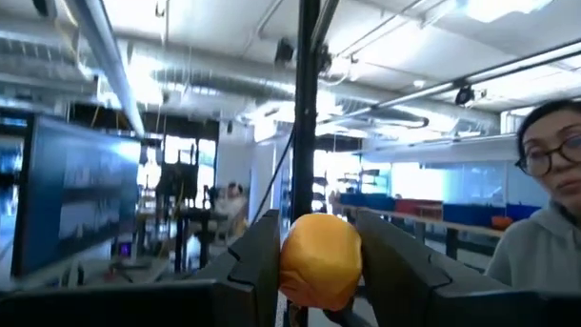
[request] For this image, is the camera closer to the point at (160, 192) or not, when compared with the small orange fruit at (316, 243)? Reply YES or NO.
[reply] NO
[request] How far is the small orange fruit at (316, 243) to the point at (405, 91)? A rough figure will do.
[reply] Best guess: 4.5 m.
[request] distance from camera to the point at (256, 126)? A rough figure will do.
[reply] Roughly 4.7 m.
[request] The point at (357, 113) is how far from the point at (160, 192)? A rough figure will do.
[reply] I'd say 2.9 m.
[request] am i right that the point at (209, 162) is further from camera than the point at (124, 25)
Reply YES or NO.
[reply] YES
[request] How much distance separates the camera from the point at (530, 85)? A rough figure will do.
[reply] Maybe 3.8 m.
